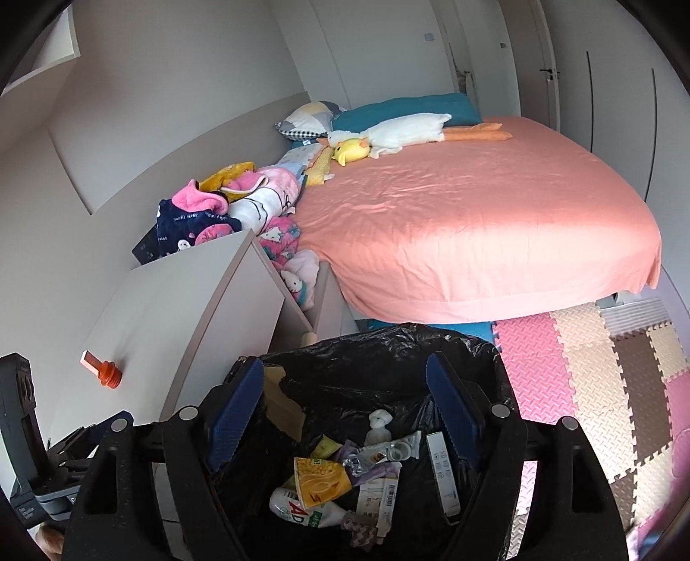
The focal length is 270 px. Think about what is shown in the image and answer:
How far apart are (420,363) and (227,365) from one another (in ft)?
0.91

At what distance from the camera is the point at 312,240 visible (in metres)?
0.87

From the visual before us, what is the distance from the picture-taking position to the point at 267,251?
747 mm

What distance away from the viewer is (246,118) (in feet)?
4.01

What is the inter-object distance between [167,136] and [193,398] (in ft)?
3.17

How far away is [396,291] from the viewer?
2.942ft

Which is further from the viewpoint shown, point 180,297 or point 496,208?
point 496,208

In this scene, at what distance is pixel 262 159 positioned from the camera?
4.499ft

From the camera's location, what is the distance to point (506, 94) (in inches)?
96.45

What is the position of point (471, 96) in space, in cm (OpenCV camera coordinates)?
(179.0, -274.3, 269.0)

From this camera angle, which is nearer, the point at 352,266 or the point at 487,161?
the point at 352,266

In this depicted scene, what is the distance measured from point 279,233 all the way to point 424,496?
0.79 m

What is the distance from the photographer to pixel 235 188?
32.47 inches

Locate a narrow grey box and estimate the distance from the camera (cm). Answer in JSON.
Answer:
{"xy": [443, 472], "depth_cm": 31.7}

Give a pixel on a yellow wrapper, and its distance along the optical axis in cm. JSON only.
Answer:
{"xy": [321, 482], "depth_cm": 34.1}

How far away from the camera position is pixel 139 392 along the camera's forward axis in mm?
258

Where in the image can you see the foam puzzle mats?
(604, 370)

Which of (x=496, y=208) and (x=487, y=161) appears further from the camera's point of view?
(x=487, y=161)

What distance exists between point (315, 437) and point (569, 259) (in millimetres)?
930

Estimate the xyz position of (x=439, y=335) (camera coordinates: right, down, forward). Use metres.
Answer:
(0.108, 0.052, 0.288)
